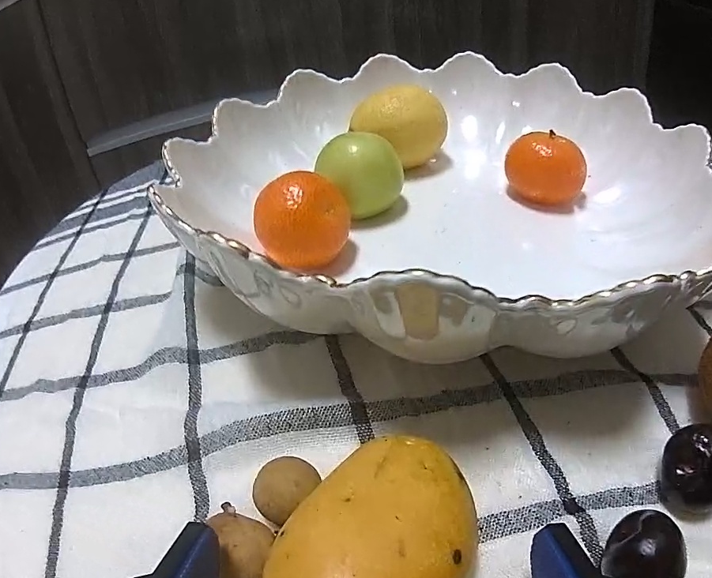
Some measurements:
Q1. quick q: the lemon located at x=398, y=123 farther from cam than the white scalloped bowl located at x=681, y=197?
A1. Yes

Q2. Determine whether the green apple located at x=359, y=174 is located at a distance greater than 35 centimeters from the camera.
A2. No

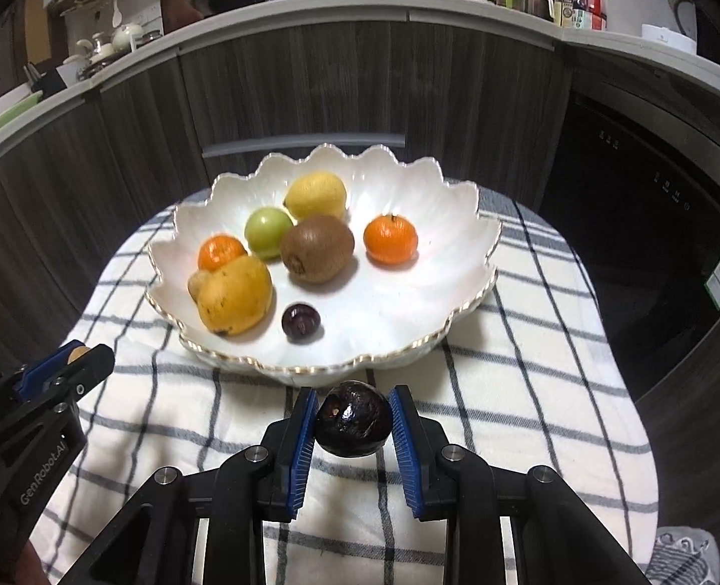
Q3. quick q: the small dark fruit located at x=300, y=322 farther from cam than the spot at x=511, y=105?
A3. No

Q4. Determine whether the yellow lemon located at x=317, y=196 is located at a distance greater than 60 centimeters from the camera.
A4. No

